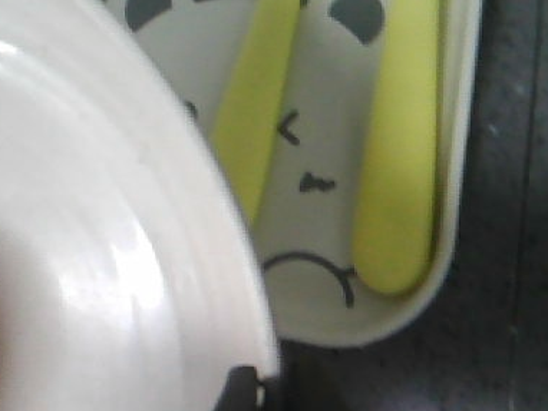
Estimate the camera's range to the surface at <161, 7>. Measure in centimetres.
~23.1 cm.

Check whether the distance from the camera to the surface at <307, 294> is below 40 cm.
Yes.

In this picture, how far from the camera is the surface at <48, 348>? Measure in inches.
~5.8 in.

